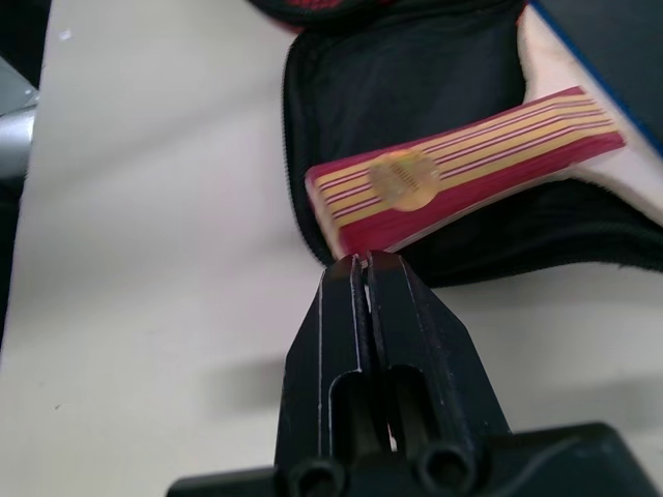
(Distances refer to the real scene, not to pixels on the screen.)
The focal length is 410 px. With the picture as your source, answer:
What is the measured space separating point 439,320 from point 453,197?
6.4 cm

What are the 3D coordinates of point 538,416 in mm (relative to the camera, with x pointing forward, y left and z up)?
(111, -58, -46)

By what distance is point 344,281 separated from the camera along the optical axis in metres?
0.087

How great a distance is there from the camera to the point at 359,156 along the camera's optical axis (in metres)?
0.124

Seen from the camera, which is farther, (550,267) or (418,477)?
(550,267)

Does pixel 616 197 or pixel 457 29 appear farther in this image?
pixel 457 29

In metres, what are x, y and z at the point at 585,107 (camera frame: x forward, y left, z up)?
(0.133, -0.086, 0.047)

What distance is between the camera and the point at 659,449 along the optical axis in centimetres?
11.1

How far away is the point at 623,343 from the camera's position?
4.74 inches

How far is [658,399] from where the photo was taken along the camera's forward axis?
4.55 inches

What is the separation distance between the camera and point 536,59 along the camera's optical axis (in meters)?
0.145

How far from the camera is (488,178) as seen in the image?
0.410 feet

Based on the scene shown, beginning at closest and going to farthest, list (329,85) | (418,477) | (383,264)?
(418,477)
(383,264)
(329,85)

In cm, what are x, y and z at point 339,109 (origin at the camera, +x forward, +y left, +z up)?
(15.6, -0.5, 5.4)

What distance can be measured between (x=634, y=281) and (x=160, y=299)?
156 mm

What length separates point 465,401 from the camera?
5.7cm

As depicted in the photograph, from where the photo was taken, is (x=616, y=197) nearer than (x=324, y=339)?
No

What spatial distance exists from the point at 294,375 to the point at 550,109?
0.120 metres

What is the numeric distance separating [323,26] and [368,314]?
0.473 ft

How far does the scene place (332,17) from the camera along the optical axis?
6.64 inches

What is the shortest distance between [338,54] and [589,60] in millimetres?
93

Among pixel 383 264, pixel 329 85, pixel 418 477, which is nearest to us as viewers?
pixel 418 477

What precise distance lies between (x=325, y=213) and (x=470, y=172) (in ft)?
0.153
